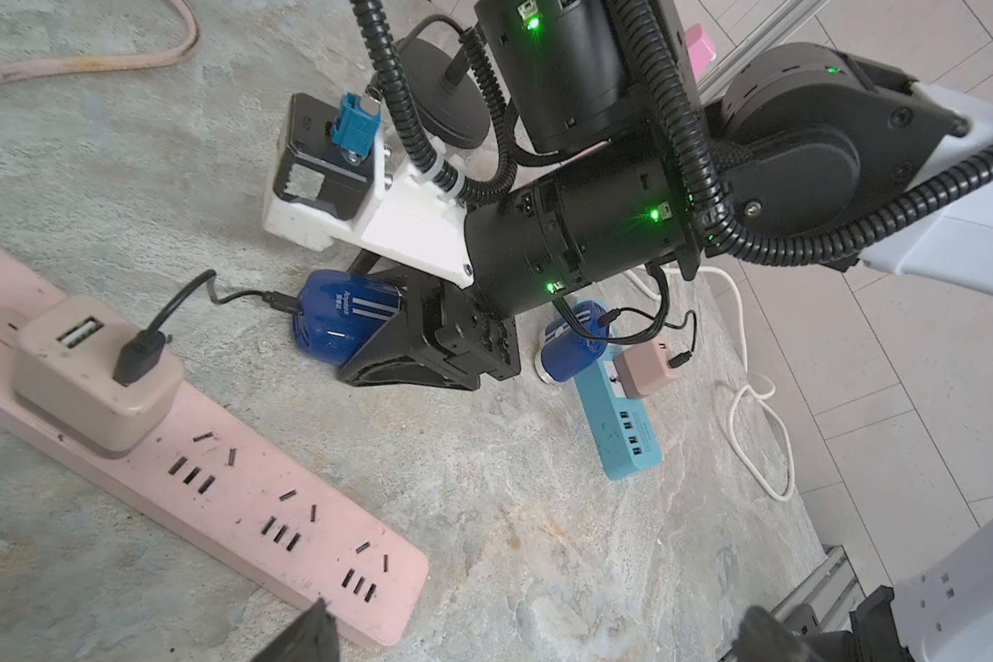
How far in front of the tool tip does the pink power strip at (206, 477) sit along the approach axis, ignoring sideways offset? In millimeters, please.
102 millimeters
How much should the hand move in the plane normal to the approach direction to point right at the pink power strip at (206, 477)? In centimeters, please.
Left: 14.5 centimeters / down: 5.3 centimeters
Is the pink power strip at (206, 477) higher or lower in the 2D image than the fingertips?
Higher
